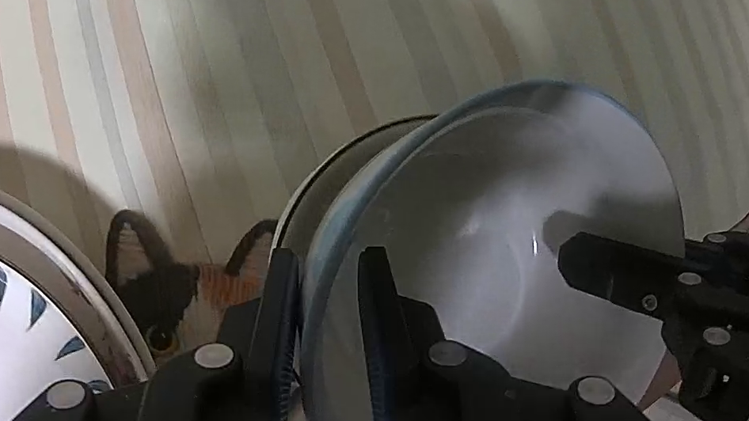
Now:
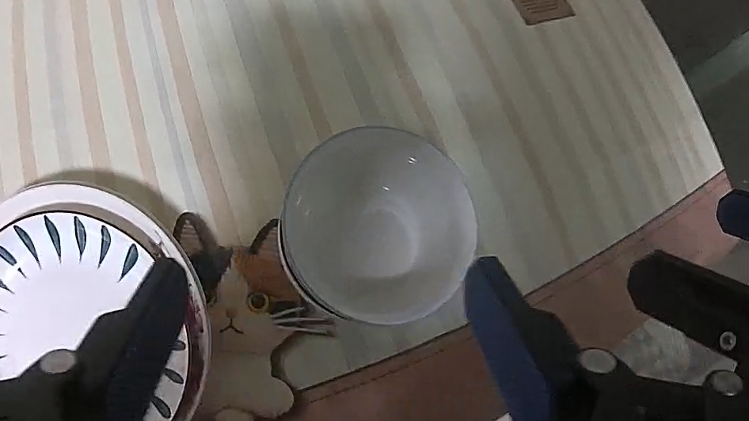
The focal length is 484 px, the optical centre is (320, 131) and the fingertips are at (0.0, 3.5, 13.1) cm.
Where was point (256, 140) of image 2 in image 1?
[232, 84]
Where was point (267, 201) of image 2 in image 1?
[249, 188]
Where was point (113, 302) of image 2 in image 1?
[27, 355]
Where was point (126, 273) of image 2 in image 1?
[37, 318]
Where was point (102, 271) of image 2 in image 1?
[5, 315]
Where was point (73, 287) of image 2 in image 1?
out of view
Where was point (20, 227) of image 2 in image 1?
out of view
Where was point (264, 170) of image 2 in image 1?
[244, 136]
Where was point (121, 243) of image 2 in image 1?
[19, 281]
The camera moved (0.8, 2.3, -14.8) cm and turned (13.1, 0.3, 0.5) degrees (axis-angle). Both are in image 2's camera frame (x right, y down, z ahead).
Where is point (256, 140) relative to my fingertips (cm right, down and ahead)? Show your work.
Match in image 1: (232, 84)
Lens distortion: small
With the camera's turn undone = (232, 84) rotated by (-13.1, -0.3, -0.5) degrees = (229, 196)
Disparity in y = 196 - 140 = 56 px
Pixels from centre = 196 - 131 = 65 px
Depth = (focal length · move down - pixels from centre · move ahead) / disparity = (484 · 2.3 - 65 · (-14.8)) / 56 = (1113.2 - (-962)) / 56 = 2075.2 / 56 = 37.1 cm
Right of the camera = (x - centre x) · depth / focal length = (256 - 320) · 37.1 / 484 = -4.9 cm
Down from the camera = (y - centre y) · depth / focal length = (140 - 131) · 37.1 / 484 = 0.7 cm
Offset = (right, down, depth) - fingertips = (-4.9, 0.7, 37.1) - (0.0, 3.5, 13.1) = (-4.9, -2.8, 24.0) cm
Would closing now pinch that exact spot? no
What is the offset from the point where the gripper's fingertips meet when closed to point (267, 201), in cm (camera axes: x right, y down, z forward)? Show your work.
Match in image 1: (249, 188)
Lens distortion: small
With the camera's turn undone = (249, 188) rotated by (-13.1, -0.3, -0.5) degrees = (243, 306)
Disparity in y = 306 - 201 = 105 px
Pixels from centre = 306 - 131 = 175 px
Depth = (focal length · move down - pixels from centre · move ahead) / disparity = (484 · 2.3 - 175 · (-14.8)) / 105 = (1113.2 - (-2590)) / 105 = 3703.2 / 105 = 35.3 cm
Right of the camera = (x - centre x) · depth / focal length = (267 - 320) · 35.3 / 484 = -3.9 cm
Down from the camera = (y - centre y) · depth / focal length = (201 - 131) · 35.3 / 484 = 5.1 cm
Offset = (right, down, depth) - fingertips = (-3.9, 5.1, 35.3) - (0.0, 3.5, 13.1) = (-3.9, 1.6, 22.2) cm
Would closing now pinch that exact spot? no
